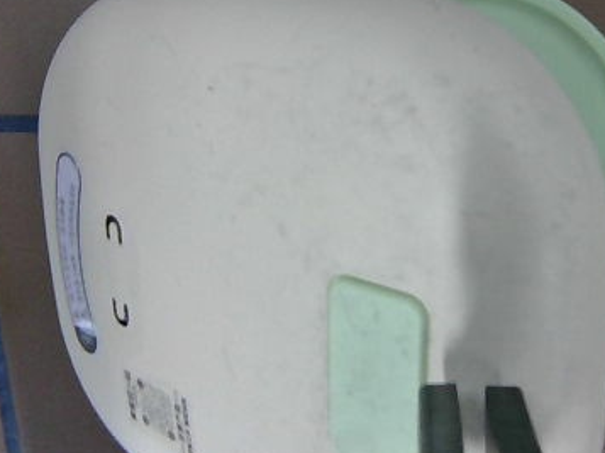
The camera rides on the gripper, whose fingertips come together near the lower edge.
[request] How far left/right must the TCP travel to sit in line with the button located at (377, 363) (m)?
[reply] left 0.021 m
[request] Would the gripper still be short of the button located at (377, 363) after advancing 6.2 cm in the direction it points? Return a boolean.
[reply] false
